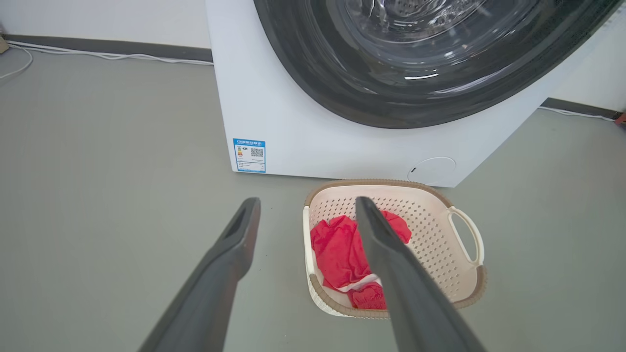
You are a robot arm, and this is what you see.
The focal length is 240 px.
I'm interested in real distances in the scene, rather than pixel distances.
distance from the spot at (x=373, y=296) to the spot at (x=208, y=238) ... 34 cm
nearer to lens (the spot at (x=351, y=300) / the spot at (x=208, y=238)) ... The spot at (x=351, y=300)
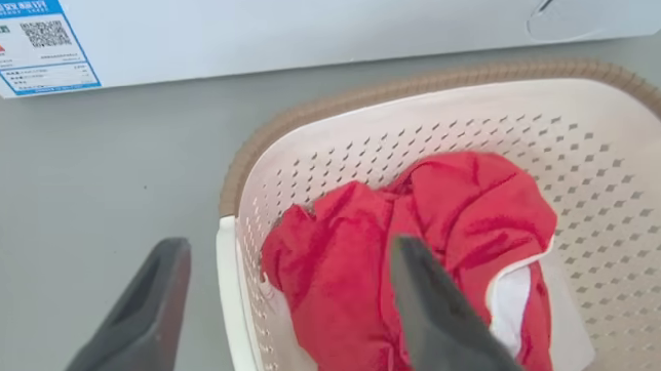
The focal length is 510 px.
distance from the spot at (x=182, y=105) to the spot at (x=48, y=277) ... 17 cm
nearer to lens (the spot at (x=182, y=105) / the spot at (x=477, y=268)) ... The spot at (x=477, y=268)
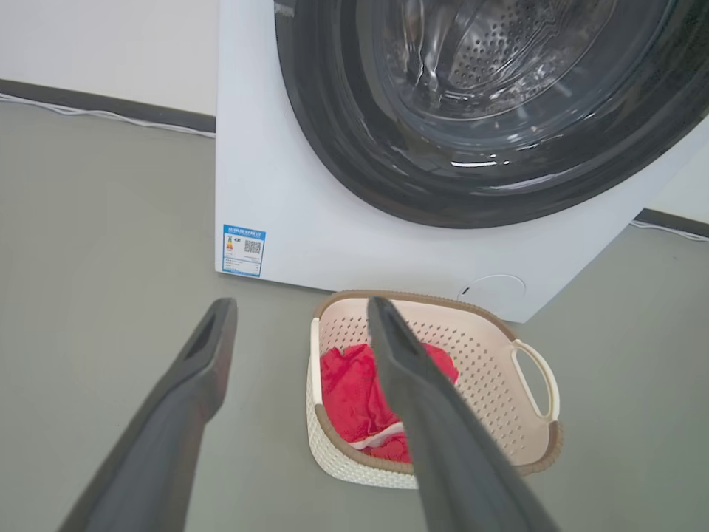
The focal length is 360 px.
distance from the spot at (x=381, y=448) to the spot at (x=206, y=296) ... 36 cm
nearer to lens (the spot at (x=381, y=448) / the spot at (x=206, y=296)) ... The spot at (x=381, y=448)
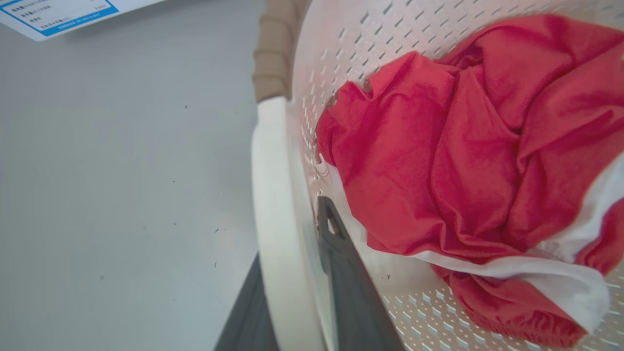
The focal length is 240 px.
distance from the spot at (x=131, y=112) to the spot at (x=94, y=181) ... 7 cm
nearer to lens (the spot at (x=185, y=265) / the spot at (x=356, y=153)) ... The spot at (x=356, y=153)
